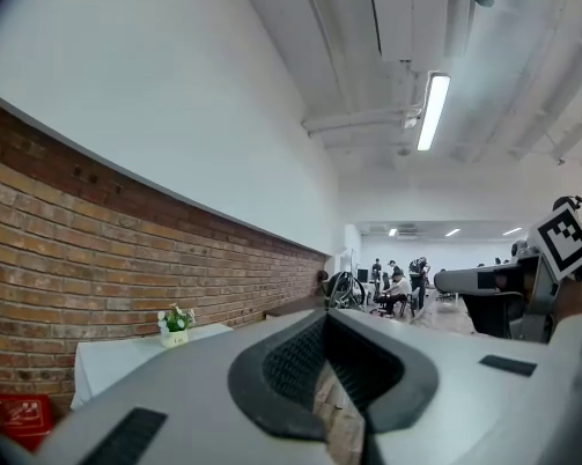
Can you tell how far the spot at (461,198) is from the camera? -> Close to 2.25 meters.
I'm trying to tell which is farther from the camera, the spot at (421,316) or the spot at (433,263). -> That would be the spot at (433,263).
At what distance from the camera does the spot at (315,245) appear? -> The spot at (315,245) sits about 2.23 meters away.
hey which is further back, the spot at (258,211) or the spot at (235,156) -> the spot at (258,211)
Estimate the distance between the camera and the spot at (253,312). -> It's about 1.38 meters away.
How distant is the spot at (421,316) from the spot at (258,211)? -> 4.75 meters or so.
